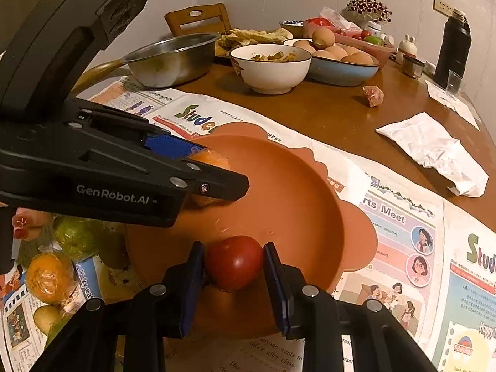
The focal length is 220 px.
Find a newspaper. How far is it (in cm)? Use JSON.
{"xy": [232, 369], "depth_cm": 9.4}
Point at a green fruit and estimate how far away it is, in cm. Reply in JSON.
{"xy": [76, 234], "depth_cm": 12.2}
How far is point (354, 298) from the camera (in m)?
0.111
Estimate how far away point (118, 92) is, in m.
0.370
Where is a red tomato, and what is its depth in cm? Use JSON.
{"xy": [234, 259], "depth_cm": 10.4}
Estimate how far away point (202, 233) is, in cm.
14.9
